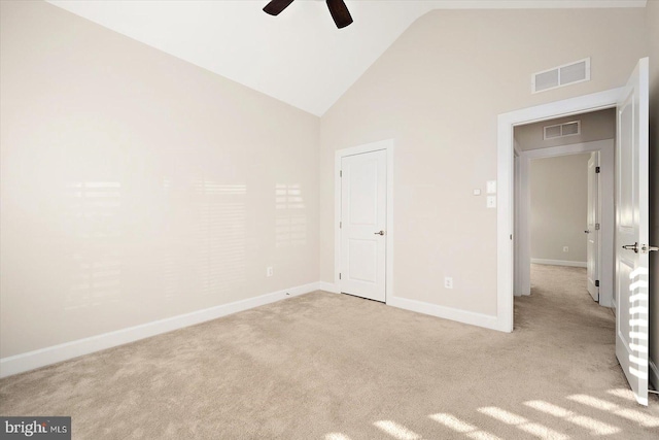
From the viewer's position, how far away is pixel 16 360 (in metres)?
2.25

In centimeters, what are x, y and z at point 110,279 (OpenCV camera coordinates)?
(-196, 53, 270)

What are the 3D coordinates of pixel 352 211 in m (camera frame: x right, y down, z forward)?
(0.34, -0.12, 4.38)

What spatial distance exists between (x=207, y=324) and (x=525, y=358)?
301 cm

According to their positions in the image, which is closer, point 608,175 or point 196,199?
point 196,199

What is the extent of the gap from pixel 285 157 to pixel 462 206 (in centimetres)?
238

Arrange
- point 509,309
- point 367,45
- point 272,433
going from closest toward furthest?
1. point 272,433
2. point 509,309
3. point 367,45

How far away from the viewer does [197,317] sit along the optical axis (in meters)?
3.28

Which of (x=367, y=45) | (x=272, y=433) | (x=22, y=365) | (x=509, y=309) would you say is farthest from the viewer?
(x=367, y=45)

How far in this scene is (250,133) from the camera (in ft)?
12.5

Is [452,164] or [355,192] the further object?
[355,192]

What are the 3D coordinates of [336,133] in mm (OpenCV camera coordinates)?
(101, -1301, 4551)

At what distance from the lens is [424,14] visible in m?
3.57

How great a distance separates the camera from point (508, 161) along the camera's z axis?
2.99m

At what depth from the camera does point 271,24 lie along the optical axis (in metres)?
3.16

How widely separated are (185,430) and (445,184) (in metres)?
3.16

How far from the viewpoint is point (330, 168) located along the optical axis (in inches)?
182

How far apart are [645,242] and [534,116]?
1.51 meters

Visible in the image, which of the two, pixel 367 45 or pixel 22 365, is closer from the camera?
pixel 22 365

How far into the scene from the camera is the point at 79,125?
2541mm

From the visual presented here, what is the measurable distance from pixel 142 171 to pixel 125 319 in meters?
1.39

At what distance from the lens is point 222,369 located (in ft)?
7.47

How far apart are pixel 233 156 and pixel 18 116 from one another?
5.88ft
